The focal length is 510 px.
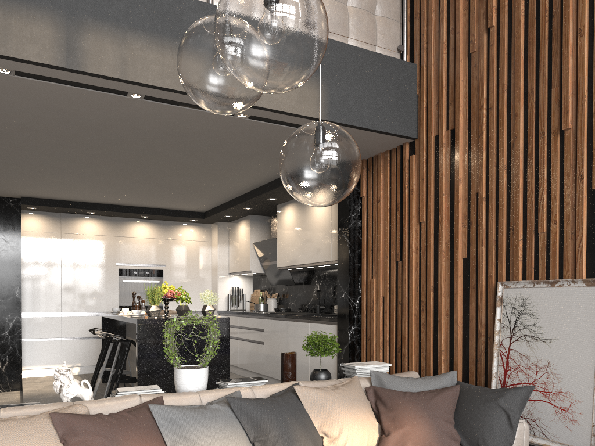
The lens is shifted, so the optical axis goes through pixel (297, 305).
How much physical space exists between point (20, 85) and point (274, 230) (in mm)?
4174

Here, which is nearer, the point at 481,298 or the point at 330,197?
the point at 330,197

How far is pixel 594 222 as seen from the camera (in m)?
2.90

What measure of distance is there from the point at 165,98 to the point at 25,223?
4.64 m

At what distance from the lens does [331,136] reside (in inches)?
53.5

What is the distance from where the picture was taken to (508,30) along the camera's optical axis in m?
3.39

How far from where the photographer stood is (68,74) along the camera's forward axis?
9.75ft

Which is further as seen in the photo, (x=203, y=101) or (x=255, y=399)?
(x=255, y=399)

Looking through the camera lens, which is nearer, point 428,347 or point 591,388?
point 591,388

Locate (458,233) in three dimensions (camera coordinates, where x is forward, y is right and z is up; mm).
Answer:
(3735, 1180, 533)

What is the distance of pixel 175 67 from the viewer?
3.18 meters

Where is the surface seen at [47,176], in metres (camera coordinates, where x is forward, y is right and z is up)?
(5.47, -2.68, 1.39)

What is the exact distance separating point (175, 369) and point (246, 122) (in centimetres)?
190

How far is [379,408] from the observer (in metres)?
3.12

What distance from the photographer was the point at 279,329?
20.0 ft

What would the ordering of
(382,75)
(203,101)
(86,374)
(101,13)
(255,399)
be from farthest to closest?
(86,374)
(382,75)
(101,13)
(255,399)
(203,101)

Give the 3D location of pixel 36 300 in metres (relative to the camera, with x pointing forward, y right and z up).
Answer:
(7.05, -3.61, 0.07)

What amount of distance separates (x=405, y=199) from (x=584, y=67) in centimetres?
161

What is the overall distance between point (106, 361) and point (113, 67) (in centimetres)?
354

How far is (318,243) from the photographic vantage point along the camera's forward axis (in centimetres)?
566

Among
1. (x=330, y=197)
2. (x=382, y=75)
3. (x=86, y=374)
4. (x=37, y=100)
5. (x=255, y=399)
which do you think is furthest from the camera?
(x=86, y=374)

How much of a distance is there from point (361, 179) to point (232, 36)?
3.92 m

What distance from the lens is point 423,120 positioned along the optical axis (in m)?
4.06
